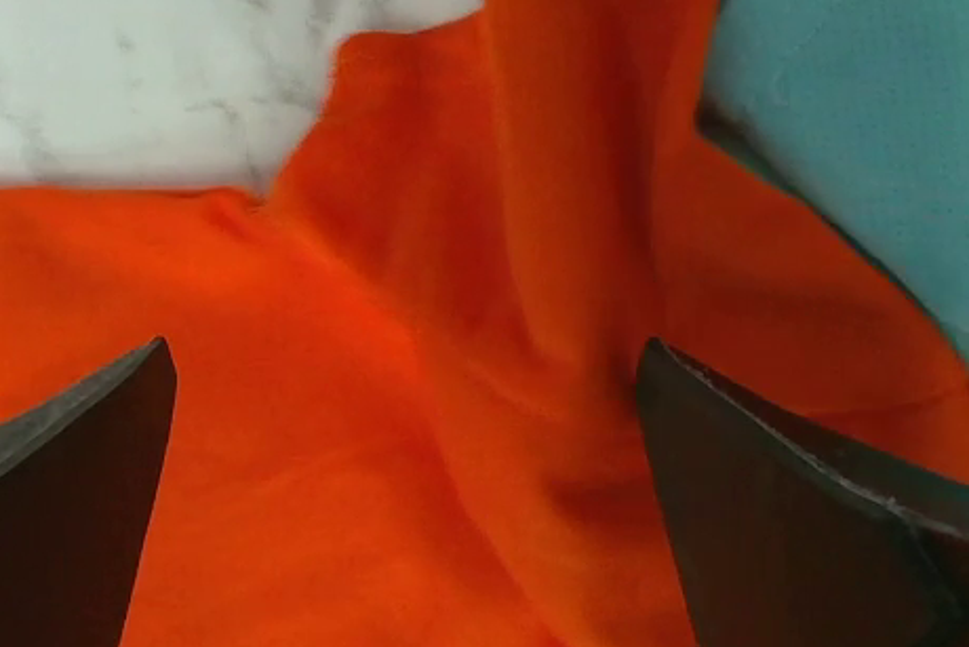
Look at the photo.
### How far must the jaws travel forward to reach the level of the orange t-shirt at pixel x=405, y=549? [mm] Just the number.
6

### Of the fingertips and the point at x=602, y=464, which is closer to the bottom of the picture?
the point at x=602, y=464

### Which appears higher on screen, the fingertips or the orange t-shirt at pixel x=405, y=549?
the fingertips

